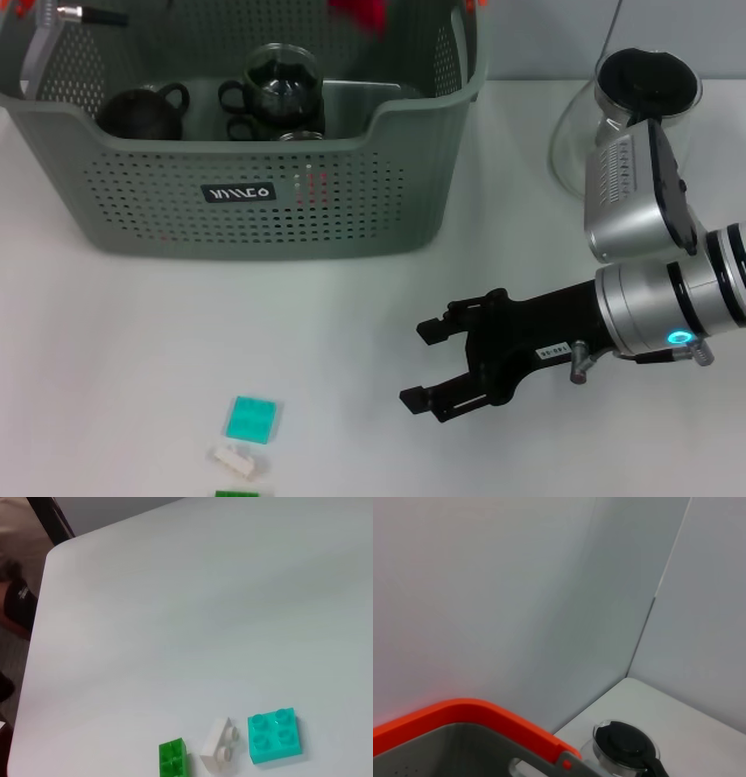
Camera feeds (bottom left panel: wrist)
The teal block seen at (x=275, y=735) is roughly 3.3 cm across.
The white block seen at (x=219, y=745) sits 31.1 cm from the camera.
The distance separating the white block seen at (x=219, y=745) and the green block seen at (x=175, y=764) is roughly 3.1 cm.
